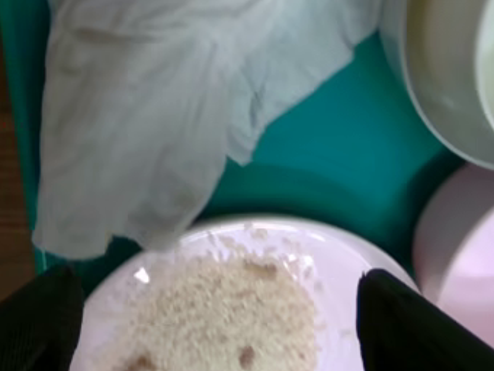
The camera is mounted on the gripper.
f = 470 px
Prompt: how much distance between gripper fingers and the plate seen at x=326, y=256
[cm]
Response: Approx. 15.2 cm

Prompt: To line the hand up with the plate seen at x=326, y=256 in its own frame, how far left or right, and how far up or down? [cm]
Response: Right 5.2 cm / down 9.1 cm

